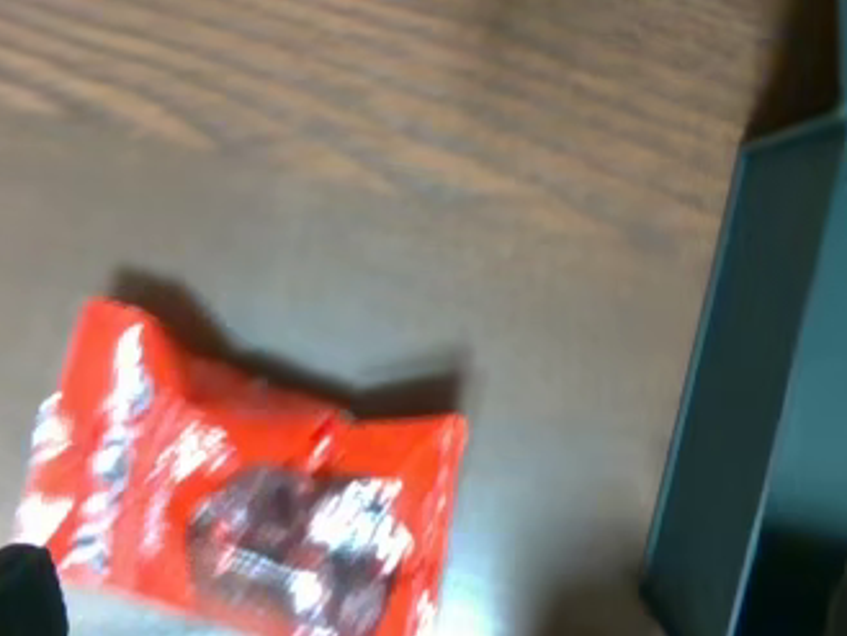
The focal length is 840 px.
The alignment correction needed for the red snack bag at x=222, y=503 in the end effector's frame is 8 cm to the left and 12 cm down.
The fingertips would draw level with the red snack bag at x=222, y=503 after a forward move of 16 cm.
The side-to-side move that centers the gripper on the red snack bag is 8 cm to the left.
